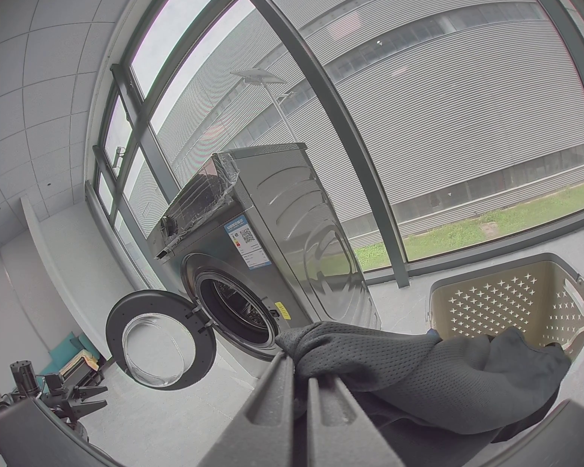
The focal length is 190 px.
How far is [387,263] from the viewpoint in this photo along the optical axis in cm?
112.0

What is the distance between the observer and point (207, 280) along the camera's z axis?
645 millimetres

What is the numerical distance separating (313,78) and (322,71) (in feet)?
0.281

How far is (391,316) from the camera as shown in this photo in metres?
0.819

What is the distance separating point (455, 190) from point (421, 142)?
0.296 m

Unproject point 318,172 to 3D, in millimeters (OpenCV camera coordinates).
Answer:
(147, -342, 1065)

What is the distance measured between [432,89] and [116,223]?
447.3 cm

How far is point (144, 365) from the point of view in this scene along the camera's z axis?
56.5 centimetres

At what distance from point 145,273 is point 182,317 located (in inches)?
128.82

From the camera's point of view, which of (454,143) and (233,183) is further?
(454,143)

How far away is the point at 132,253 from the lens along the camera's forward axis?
2.968 meters

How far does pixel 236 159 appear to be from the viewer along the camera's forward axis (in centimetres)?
36.9

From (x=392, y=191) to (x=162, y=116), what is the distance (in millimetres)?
1975

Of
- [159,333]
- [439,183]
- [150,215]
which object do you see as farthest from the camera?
[150,215]

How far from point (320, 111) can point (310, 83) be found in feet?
0.586

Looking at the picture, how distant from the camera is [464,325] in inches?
16.57

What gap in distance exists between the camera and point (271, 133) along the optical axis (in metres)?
1.095

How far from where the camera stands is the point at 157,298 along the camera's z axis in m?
0.612

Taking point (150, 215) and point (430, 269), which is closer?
point (430, 269)

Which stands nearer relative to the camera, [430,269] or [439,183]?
[439,183]

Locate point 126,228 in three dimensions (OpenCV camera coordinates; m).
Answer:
(-2.740, -0.123, 2.647)

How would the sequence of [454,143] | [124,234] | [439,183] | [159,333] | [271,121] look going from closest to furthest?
1. [159,333]
2. [454,143]
3. [439,183]
4. [271,121]
5. [124,234]

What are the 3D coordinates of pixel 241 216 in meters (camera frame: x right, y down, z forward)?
(-0.095, -0.032, 0.364)
